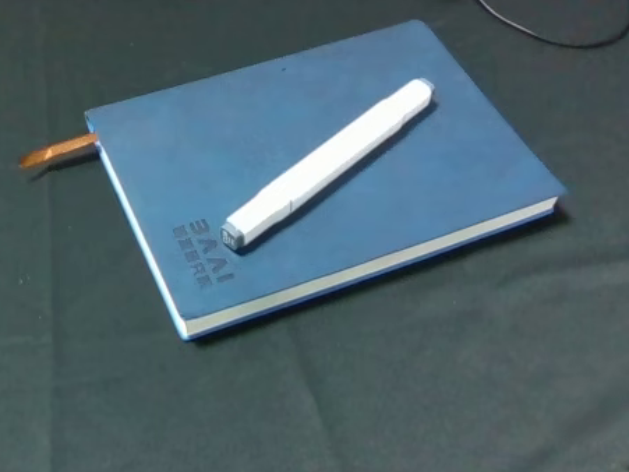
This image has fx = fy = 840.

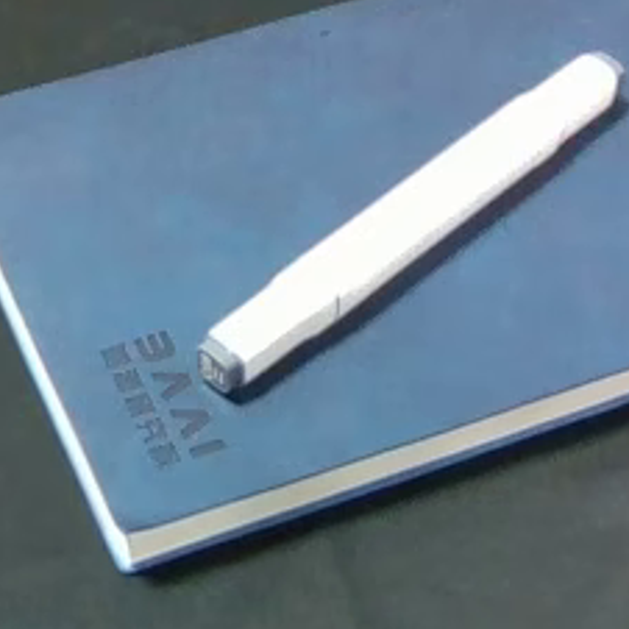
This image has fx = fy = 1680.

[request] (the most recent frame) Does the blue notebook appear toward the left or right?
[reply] left
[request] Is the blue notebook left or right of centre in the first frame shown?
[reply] left
